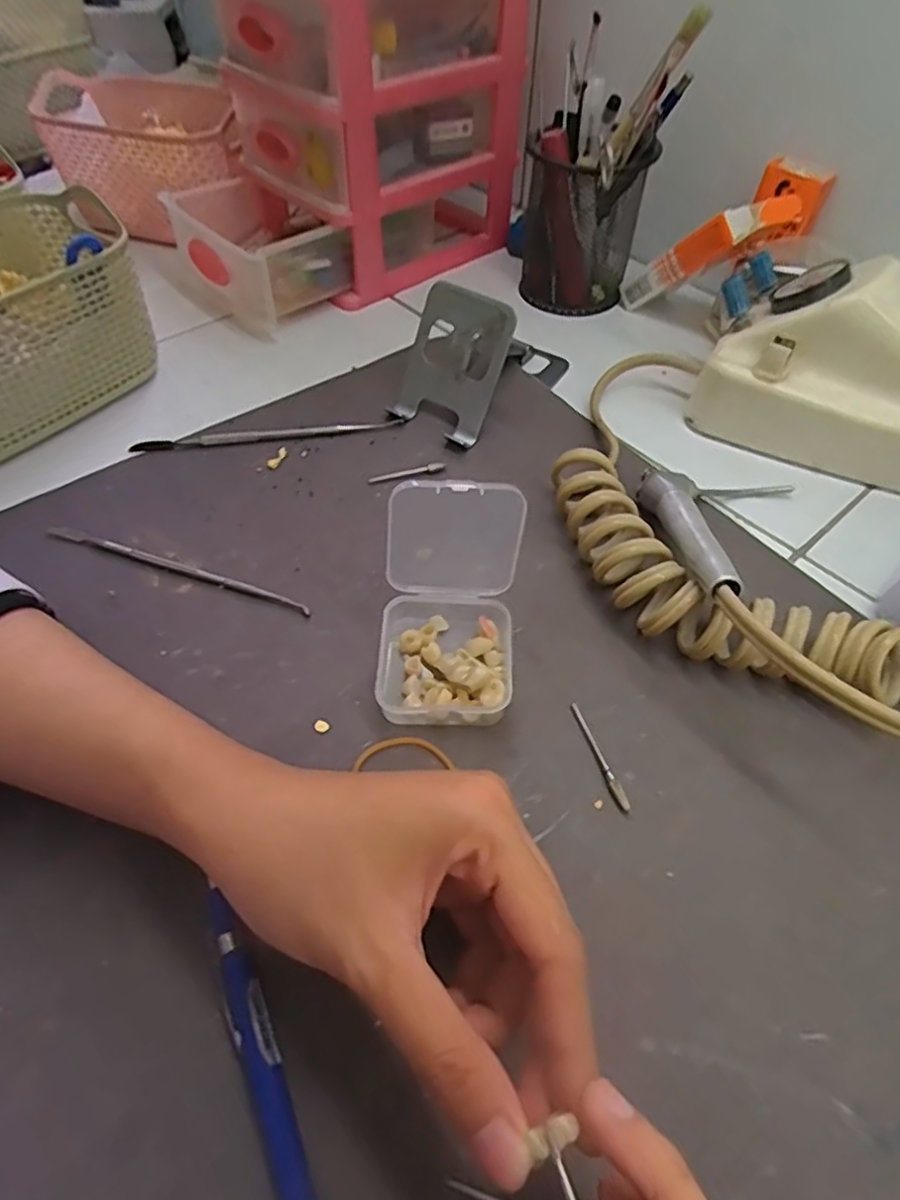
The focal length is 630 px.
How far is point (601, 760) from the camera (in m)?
0.253
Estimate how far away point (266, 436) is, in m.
0.371
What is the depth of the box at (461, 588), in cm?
25.8
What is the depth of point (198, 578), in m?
0.307
